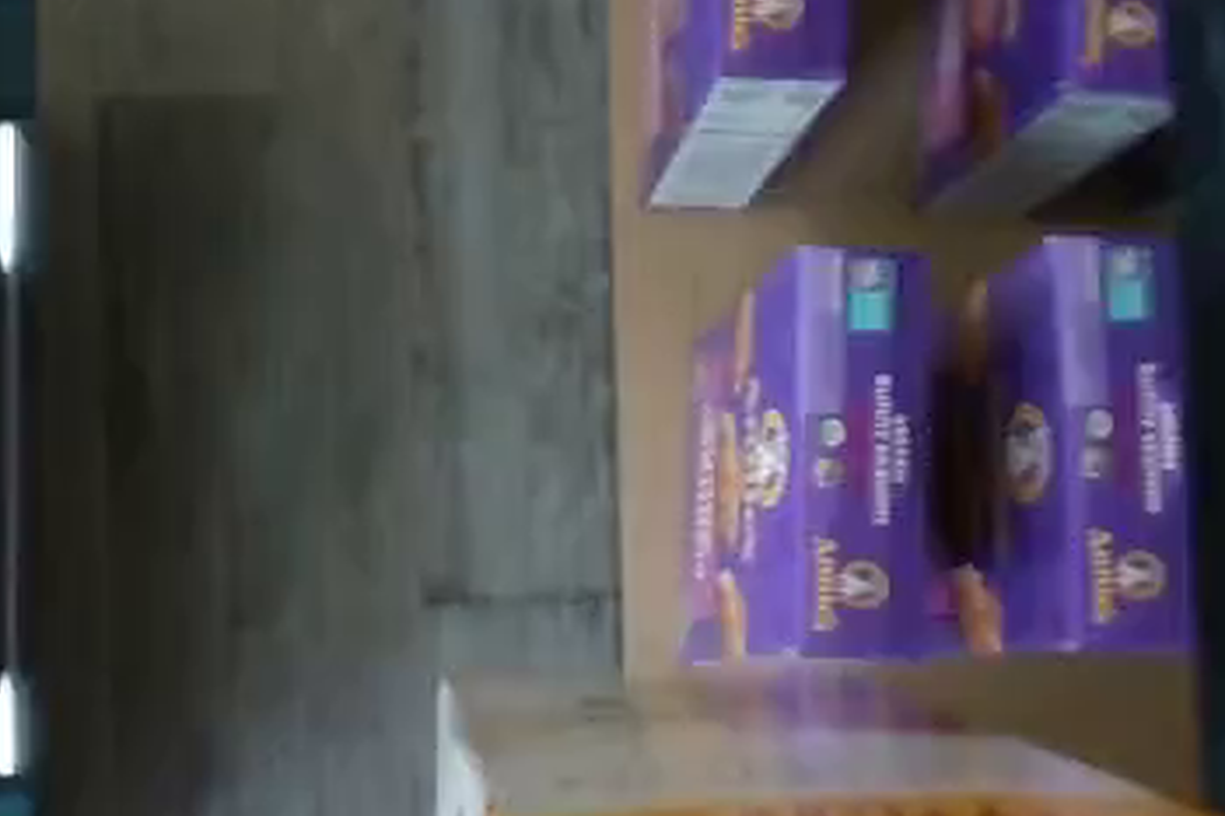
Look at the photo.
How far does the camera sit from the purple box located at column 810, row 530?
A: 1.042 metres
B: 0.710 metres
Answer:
B
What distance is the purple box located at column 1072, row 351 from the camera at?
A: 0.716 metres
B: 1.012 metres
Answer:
A
